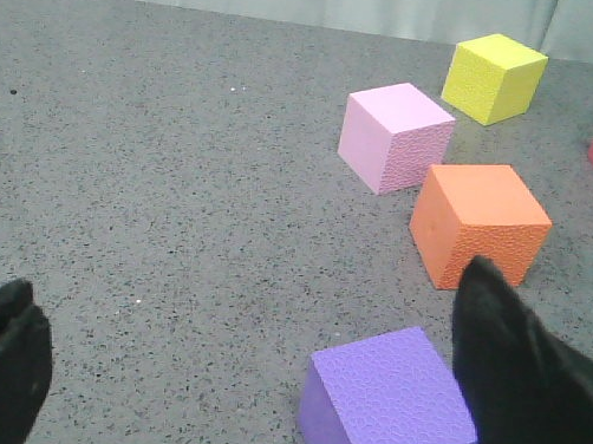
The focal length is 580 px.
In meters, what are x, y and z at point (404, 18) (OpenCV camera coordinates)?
(0.129, -0.244, 0.697)

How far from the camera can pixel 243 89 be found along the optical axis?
572mm

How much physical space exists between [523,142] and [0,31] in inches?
21.61

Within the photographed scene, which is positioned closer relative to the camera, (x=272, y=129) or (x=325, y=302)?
(x=325, y=302)

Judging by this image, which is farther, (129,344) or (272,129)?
(272,129)

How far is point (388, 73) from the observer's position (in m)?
0.633

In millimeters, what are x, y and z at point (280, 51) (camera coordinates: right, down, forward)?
(-18, -192, 647)

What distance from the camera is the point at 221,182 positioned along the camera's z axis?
0.457 metres

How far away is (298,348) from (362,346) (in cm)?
7.5

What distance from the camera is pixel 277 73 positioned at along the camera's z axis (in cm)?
60.5

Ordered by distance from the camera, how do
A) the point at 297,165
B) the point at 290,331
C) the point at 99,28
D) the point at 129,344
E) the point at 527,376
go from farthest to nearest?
the point at 99,28 > the point at 297,165 > the point at 290,331 > the point at 129,344 > the point at 527,376

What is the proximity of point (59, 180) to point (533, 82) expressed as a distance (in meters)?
0.441

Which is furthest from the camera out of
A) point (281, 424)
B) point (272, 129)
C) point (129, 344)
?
point (272, 129)

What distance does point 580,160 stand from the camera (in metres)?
0.541

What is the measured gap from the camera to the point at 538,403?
83 mm

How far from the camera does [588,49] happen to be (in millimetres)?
697

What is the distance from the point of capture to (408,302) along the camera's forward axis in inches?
15.16

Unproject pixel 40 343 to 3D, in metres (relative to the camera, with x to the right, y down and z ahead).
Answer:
(-0.041, 0.019, 0.093)

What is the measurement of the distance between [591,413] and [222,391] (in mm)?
268

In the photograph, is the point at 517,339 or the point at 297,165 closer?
the point at 517,339

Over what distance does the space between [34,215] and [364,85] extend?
0.354 metres

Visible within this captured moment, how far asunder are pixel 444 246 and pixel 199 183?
0.192 m

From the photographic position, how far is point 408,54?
0.675m
